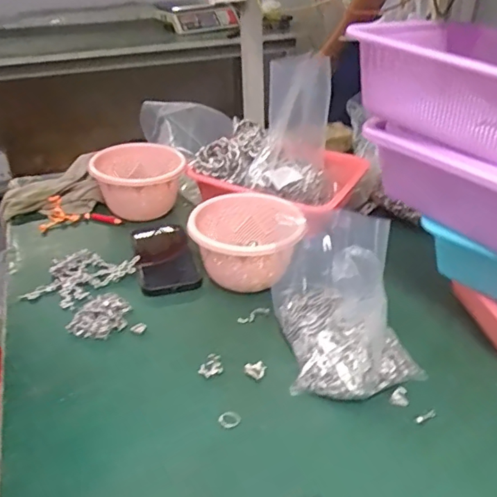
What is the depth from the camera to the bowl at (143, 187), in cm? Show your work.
Opposite edges: (87, 168), (185, 168)
Physical size parallel to the image plane ≈ 16.2 cm
Size in pixels = 185 - 87 = 98 px
Focal length ≈ 510 px
Distance from the camera = focal length × physical size / size in pixels = 510 × 16.2 / 98 = 84.3 cm
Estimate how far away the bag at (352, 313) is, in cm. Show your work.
Opposite edges: (324, 217), (364, 399)
Physical size parallel to the image plane ≈ 20.3 cm
Size in pixels = √((364 - 324)² + (399 - 217)²) = 186 px
Distance from the camera = focal length × physical size / size in pixels = 510 × 20.3 / 186 = 55.7 cm
